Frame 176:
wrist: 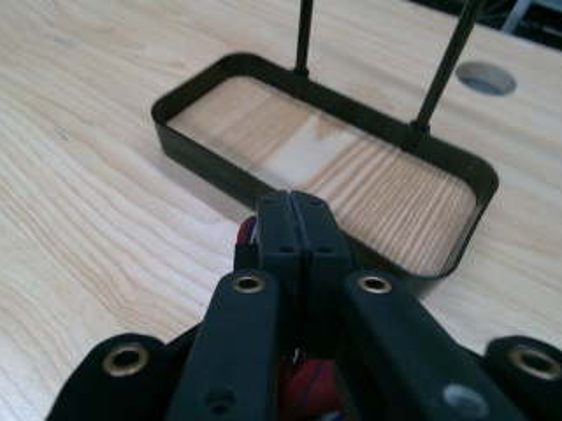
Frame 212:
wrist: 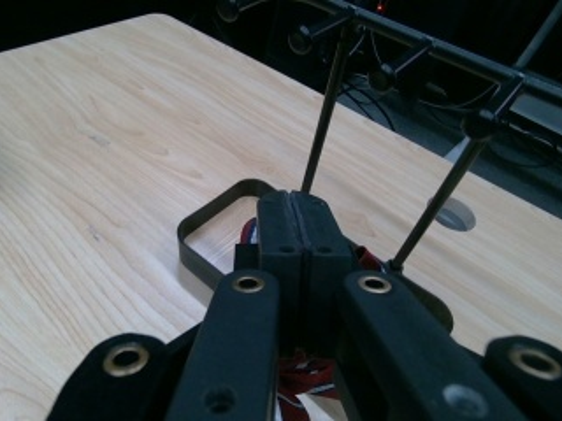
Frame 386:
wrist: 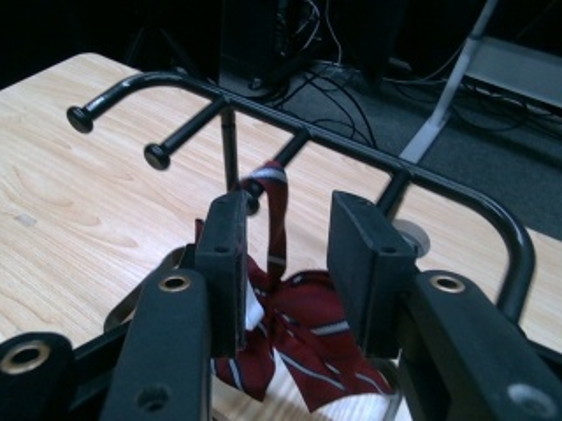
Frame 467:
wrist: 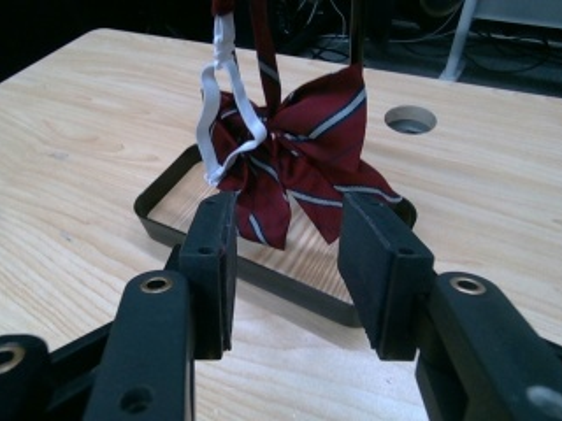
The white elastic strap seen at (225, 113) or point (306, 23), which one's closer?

Looking at point (306, 23) and the white elastic strap seen at (225, 113), what sits nearer the lens is the white elastic strap seen at (225, 113).

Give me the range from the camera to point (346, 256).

The distance between the camera and point (346, 256) comes out to 10 centimetres.

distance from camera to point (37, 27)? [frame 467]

The depth of point (37, 27) is 106 centimetres.

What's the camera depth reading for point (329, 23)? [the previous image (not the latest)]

The range from the camera to point (329, 23) is 177 centimetres.

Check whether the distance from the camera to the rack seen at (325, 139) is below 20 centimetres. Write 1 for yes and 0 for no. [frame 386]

1

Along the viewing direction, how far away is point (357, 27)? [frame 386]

The estimated depth of point (357, 27) from the camera is 163 centimetres.

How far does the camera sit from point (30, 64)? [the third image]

Looking through the camera, point (30, 64) is about 109 centimetres away.

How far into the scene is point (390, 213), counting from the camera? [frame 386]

Point (390, 213) appears at a camera distance of 14 centimetres.

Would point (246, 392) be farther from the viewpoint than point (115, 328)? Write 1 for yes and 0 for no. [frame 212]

0

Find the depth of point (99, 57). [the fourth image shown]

The camera depth at point (99, 57) is 56 centimetres.

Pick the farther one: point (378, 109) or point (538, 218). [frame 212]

Looking at point (378, 109) and point (538, 218), the one further back is point (378, 109).

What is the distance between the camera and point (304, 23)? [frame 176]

Point (304, 23) sits 24 centimetres from the camera.

